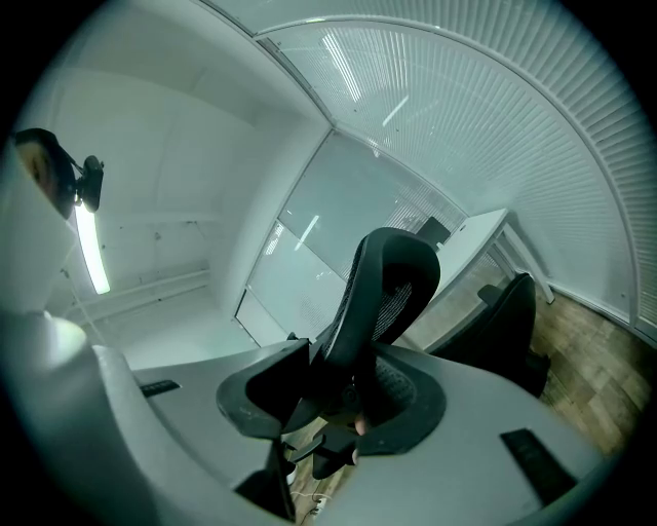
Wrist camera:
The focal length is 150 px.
Question: Which object has the greater depth, point x=435, y=351 or point x=429, y=309?
Answer: point x=435, y=351

Question: Find the depth of point x=242, y=185. Give it in feet.
Answer: 6.9ft

Question: how far apart point x=242, y=185 and point x=238, y=128
Give it in feet.
Answer: 3.1ft

Question: Give the depth of point x=242, y=223 relative to the camera. Give it in feet.
Answer: 7.2ft

Question: Find the distance between point x=279, y=200 and point x=429, y=309. Give it in feet.
Answer: 6.4ft

Question: does point x=279, y=200 exceed 4ft in distance from the camera
Answer: yes

Question: Determine whether point x=319, y=290 is located at a distance greater than 3ft from the camera.
Answer: yes

Question: What's the as-the-crow-flies distance from point x=319, y=290 to point x=435, y=351 (feet)?
Answer: 4.9ft

